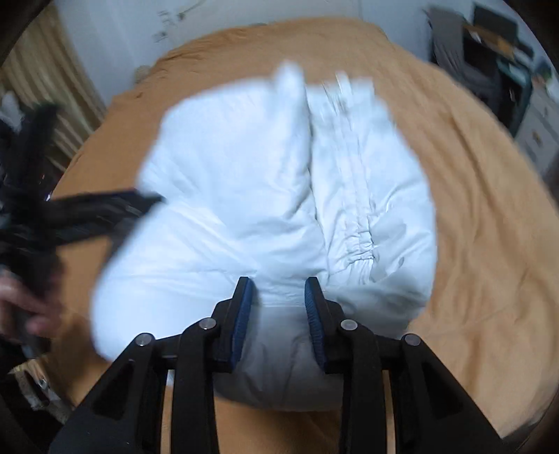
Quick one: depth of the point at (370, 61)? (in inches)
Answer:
approx. 19.1 inches
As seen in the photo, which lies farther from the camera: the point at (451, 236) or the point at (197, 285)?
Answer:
the point at (451, 236)
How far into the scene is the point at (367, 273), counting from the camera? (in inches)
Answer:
approx. 4.4 inches
